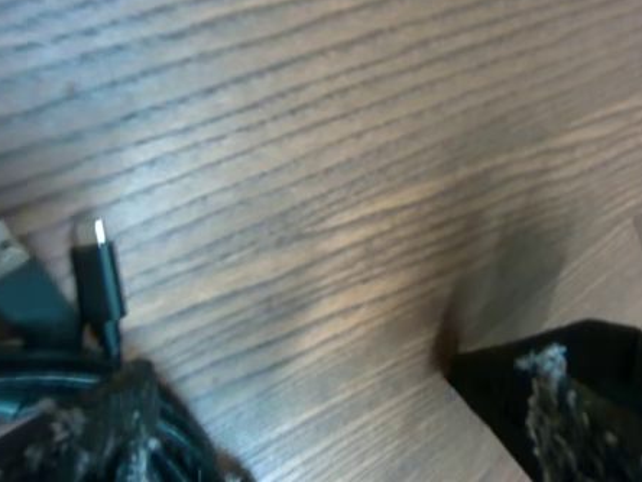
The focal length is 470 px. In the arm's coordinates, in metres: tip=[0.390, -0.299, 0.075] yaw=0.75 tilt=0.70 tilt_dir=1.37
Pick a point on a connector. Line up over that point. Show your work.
Connector: pixel (22, 293)
Where the gripper would land: (217, 305)
Offset right in the image ≈ -0.055 m
Offset up in the image ≈ 0.013 m
Image right, in the arm's axes = (cos(yaw), sin(yaw)) = (cos(0.75), sin(0.75)) = (0.732, 0.682)
Image up, in the arm's axes = (-sin(yaw), cos(yaw)) = (-0.682, 0.732)
Move = offset right × image right + offset up × image up = -0.055 × (0.732, 0.682) + 0.013 × (-0.682, 0.732) = (-0.049, -0.028) m
New position = tip + move = (0.390, -0.299) + (-0.049, -0.028) = (0.341, -0.327) m
Distance to move = √((-0.049)² + (-0.028)²) = 0.056 m
Lined up before the move (within 0.02 m)? 0.056 ≥ 0.02, so no
